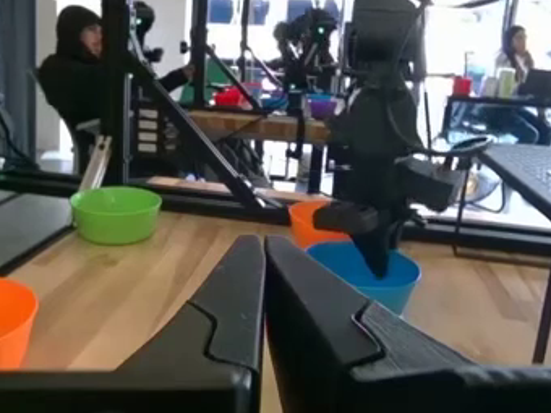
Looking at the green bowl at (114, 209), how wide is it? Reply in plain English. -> Maybe 4.2 in.
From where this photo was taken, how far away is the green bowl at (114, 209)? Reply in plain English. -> I'd estimate 28.6 in.
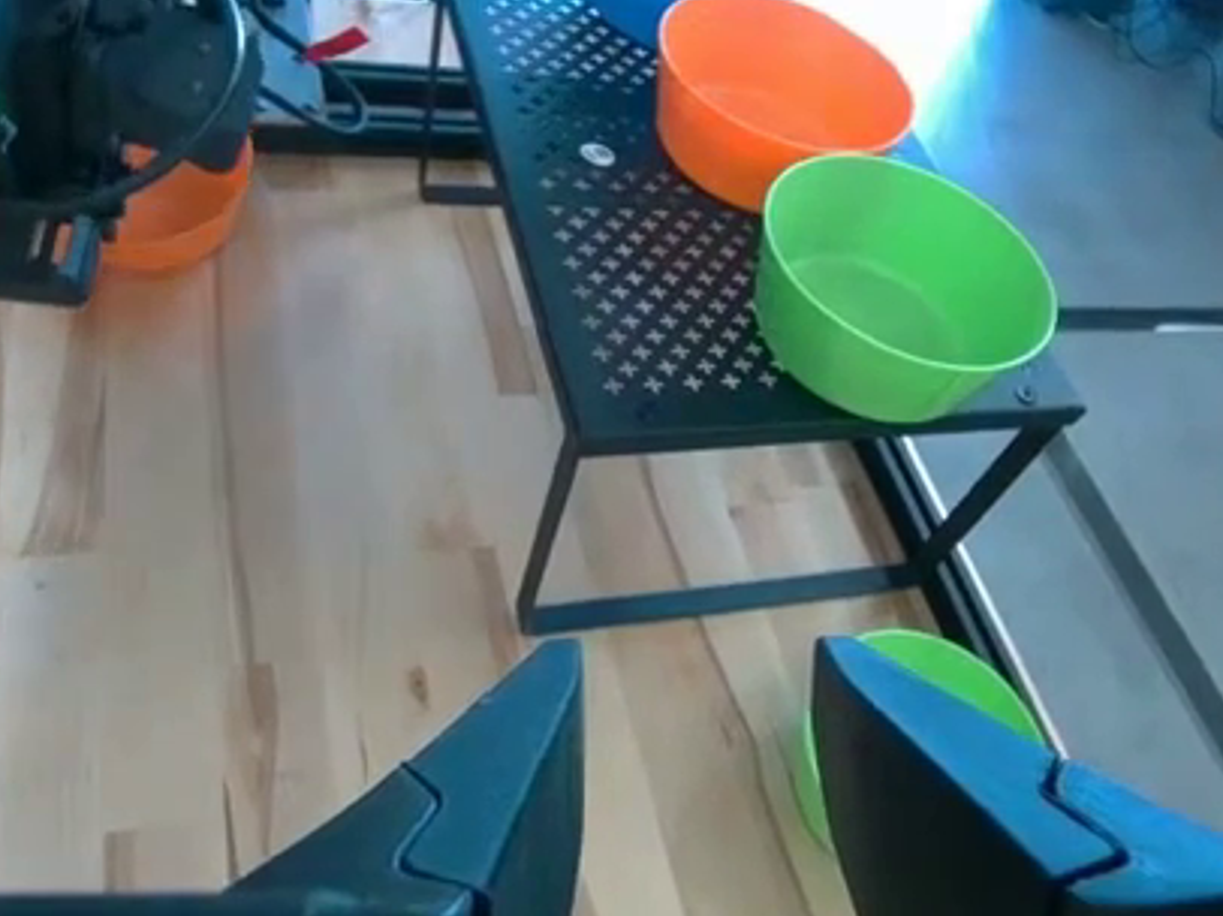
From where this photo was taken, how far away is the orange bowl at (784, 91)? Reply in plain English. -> I'd estimate 18.3 in.
